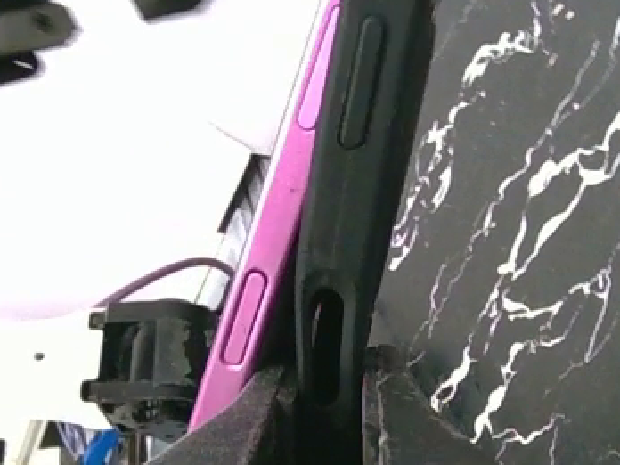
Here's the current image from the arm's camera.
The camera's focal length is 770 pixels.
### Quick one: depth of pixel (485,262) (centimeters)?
40.2 cm

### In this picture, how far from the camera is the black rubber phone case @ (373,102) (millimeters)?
105 mm

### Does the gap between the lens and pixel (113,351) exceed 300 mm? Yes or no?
yes

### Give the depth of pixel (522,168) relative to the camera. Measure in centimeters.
39.2 cm

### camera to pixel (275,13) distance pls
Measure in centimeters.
69.0 cm

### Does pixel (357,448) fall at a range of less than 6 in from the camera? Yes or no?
yes

